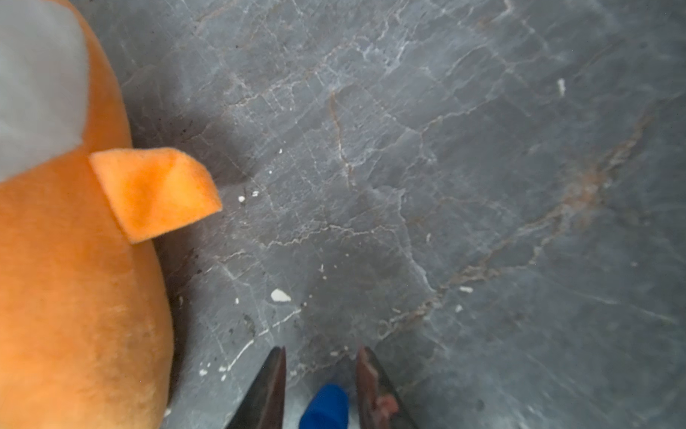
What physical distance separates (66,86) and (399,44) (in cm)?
12.7

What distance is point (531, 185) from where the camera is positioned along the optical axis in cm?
9.9

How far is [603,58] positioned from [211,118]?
164 millimetres

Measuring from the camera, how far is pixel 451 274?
0.328 feet

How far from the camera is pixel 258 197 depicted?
0.381ft

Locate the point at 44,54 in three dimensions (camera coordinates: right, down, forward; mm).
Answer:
(-97, -48, 74)

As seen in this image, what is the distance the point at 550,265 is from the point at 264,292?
11.1 cm

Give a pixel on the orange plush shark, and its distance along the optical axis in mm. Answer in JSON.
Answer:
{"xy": [66, 301], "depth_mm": 69}

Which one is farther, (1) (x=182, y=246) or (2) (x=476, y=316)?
(1) (x=182, y=246)

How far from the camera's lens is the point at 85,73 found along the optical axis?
0.281ft

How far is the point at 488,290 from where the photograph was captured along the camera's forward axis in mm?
97

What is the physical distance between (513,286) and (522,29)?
0.304ft

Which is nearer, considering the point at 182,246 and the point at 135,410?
the point at 135,410

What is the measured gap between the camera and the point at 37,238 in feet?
0.219

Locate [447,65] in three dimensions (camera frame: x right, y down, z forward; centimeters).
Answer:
(4.3, -5.8, 10.8)

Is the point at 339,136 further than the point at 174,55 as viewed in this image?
No

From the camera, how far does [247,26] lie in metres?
0.127

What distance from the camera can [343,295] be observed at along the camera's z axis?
0.106m
